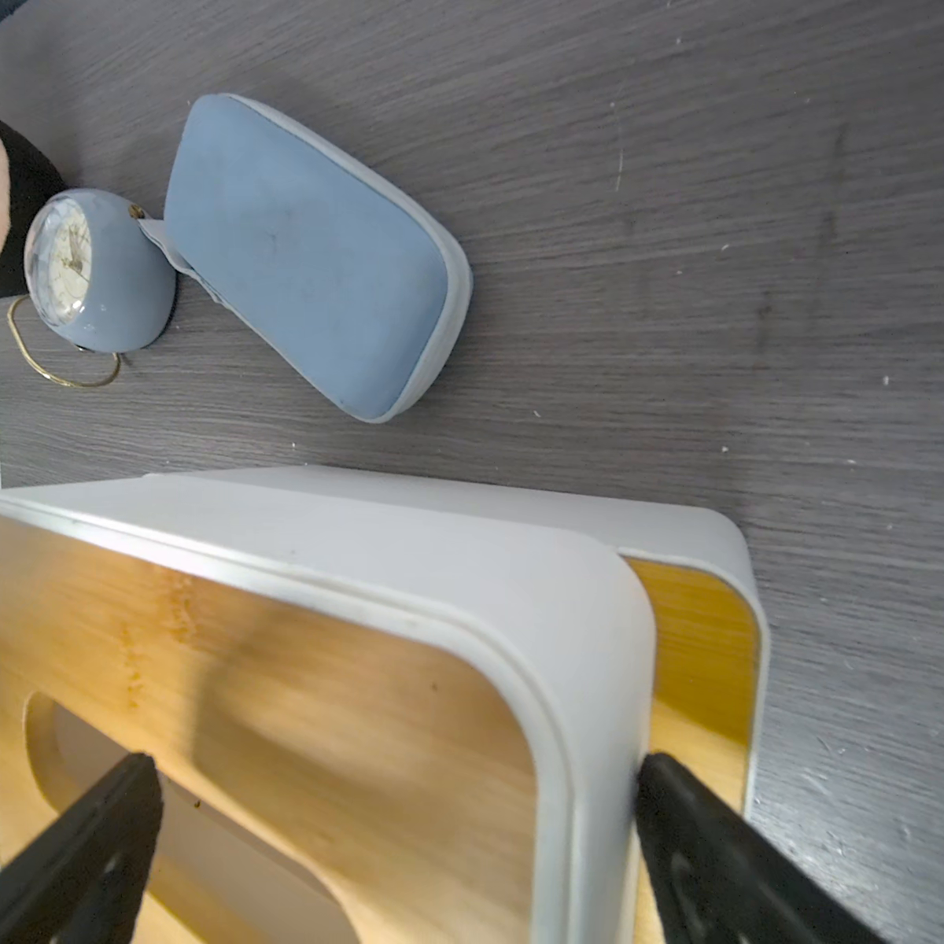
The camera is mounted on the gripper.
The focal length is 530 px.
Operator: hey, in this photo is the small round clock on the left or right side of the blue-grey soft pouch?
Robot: left
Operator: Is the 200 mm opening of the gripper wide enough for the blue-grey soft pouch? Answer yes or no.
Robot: Yes.
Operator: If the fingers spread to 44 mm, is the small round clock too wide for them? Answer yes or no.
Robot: Yes.
